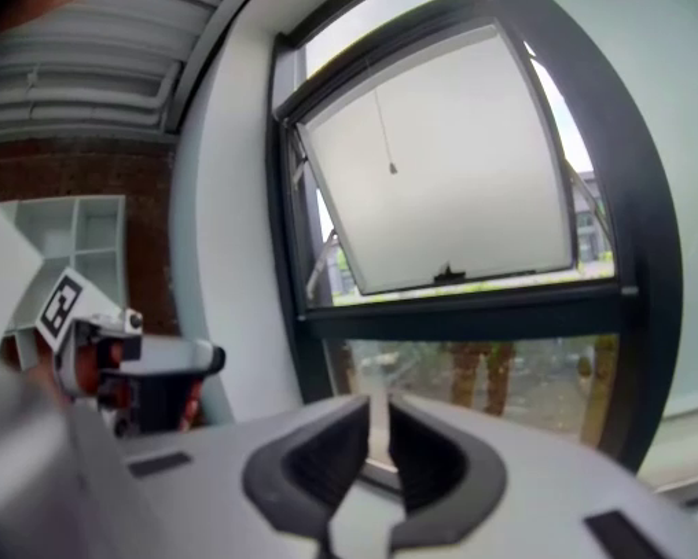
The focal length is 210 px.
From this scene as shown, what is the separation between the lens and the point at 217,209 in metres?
0.584

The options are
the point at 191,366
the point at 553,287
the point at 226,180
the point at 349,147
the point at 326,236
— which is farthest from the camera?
the point at 326,236

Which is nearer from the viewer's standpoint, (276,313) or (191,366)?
(191,366)

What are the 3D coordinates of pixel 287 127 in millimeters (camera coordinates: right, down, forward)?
(-249, -591, 710)

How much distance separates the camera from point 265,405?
1.917 feet

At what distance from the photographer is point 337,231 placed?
0.854 meters

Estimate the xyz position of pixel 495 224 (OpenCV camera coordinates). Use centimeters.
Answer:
(44.0, -17.8, 53.1)

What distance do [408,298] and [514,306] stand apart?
21.9 cm

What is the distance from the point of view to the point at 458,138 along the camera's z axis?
0.503 m

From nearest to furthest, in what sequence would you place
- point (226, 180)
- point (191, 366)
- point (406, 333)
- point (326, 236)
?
point (191, 366) → point (406, 333) → point (226, 180) → point (326, 236)

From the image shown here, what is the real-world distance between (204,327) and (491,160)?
95.4cm

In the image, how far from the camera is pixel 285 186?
702 mm

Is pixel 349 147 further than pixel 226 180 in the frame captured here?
Yes

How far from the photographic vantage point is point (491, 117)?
0.424 m

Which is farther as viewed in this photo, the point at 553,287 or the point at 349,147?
the point at 349,147

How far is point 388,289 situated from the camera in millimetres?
826

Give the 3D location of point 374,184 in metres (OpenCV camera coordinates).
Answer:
(0.086, -0.347, 0.720)

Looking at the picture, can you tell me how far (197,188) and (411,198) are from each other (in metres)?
0.674

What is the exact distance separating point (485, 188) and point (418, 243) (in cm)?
28.8

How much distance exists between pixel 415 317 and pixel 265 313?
1.574ft

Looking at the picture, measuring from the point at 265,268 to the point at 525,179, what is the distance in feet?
2.783

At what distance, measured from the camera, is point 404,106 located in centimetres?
55.0

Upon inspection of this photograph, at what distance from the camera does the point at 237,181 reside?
0.639 m
